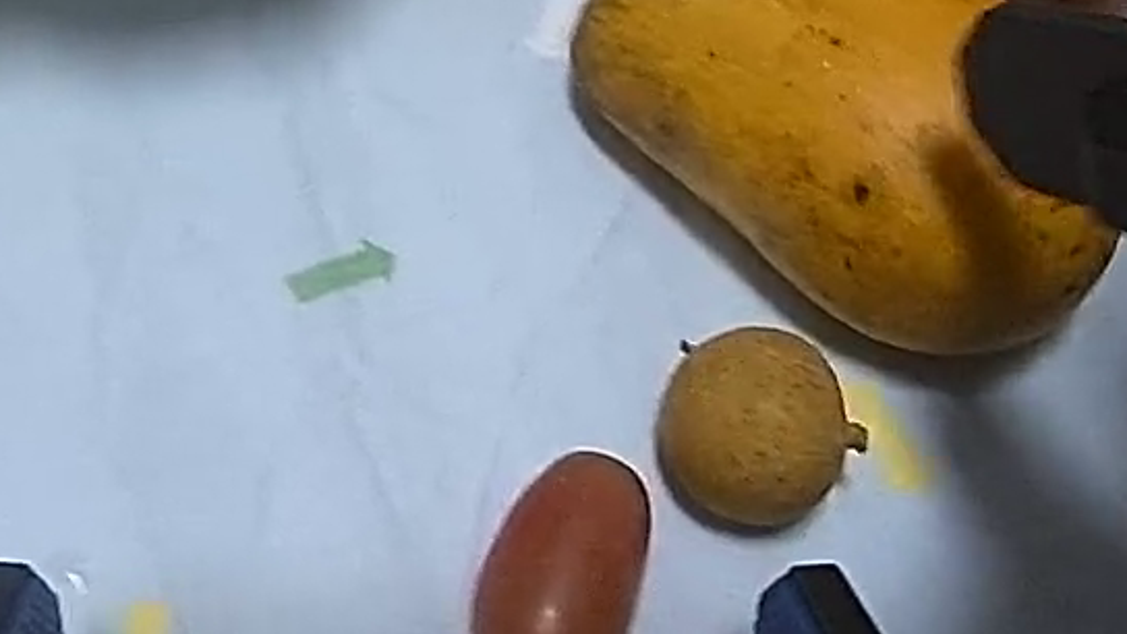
### Does moving the small yellow-brown fruit at x=748, y=434 a short way to the left in the image take it farther from the small red oval fruit at x=564, y=564?
no

### Looking from the bottom of the picture upward, is the small red oval fruit at x=564, y=564 seen earlier than the small yellow-brown fruit at x=748, y=434?
yes

### As the camera sees it, on which side, left or right, is the small yellow-brown fruit at x=748, y=434 free to be touched without a sideways swipe also catching the small red oval fruit at x=564, y=564?
right

